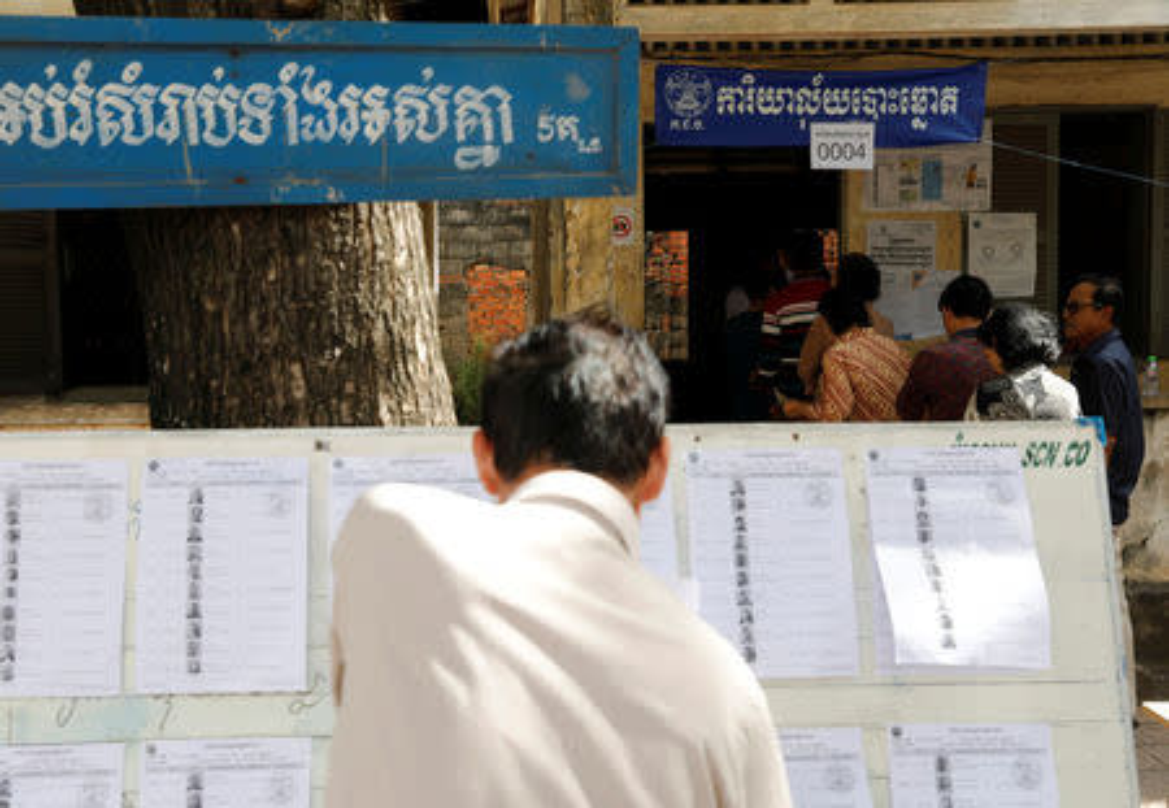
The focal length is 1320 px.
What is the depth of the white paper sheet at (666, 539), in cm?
241.9
